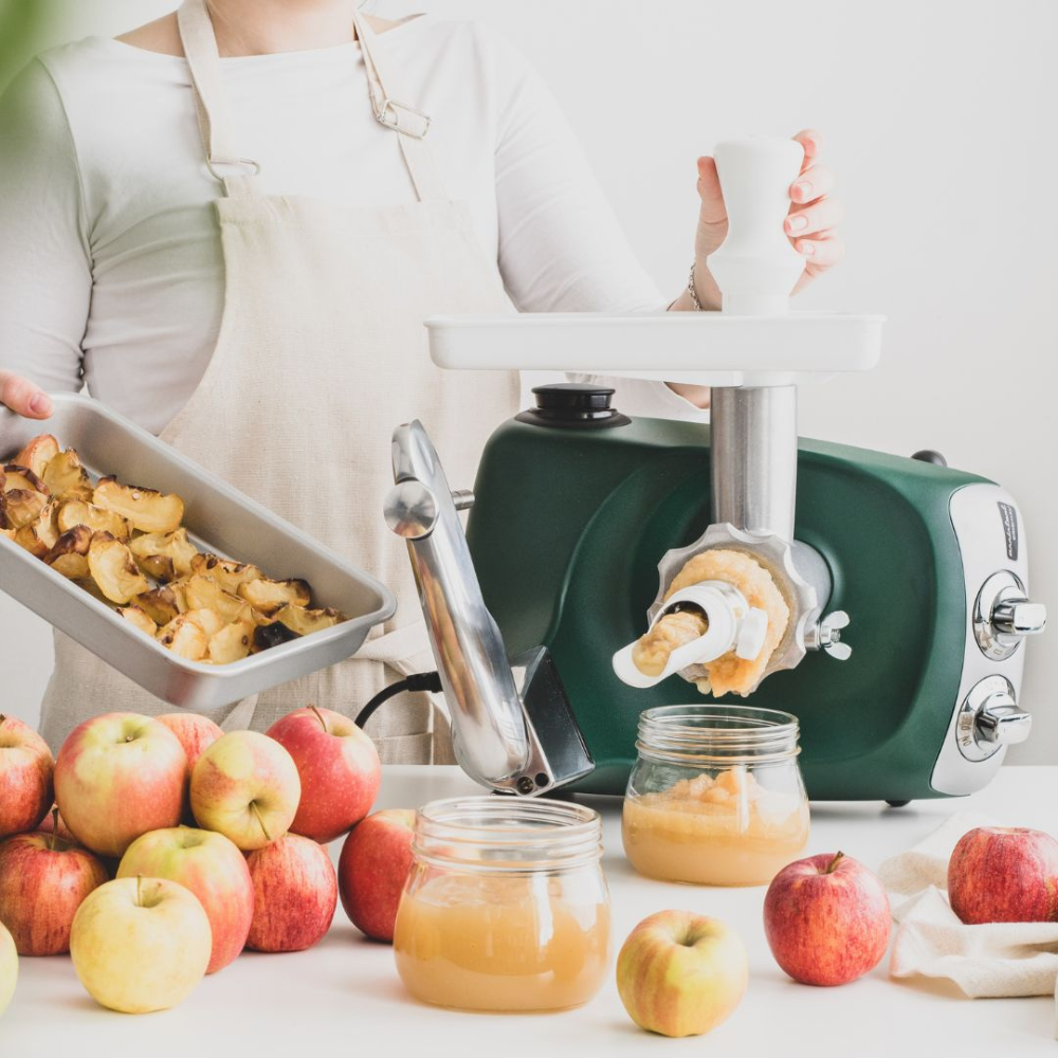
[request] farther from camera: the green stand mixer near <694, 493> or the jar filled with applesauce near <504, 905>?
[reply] The green stand mixer, it's more distant.
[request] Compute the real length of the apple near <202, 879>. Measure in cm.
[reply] Around 6.9cm, longest side.
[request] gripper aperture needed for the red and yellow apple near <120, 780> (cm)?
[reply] I'd say 7.2cm.
